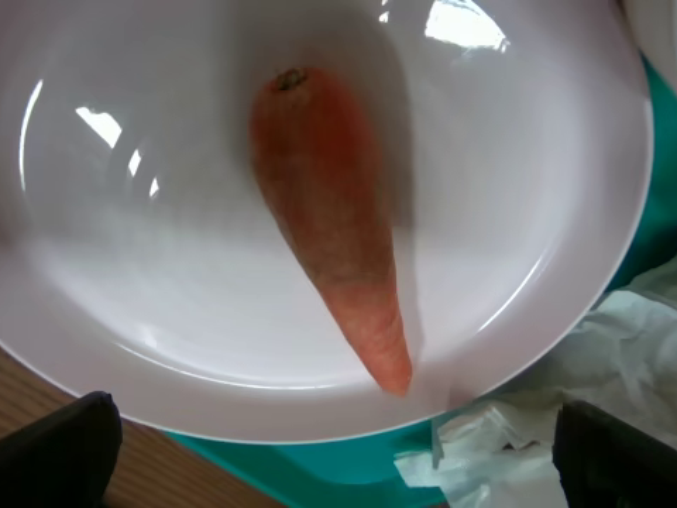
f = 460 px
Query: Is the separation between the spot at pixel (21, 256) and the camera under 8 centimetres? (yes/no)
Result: No
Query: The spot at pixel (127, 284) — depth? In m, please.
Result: 0.147 metres
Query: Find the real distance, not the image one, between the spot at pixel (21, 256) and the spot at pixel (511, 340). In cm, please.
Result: 16.3 centimetres
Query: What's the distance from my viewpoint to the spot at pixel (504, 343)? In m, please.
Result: 0.171 metres
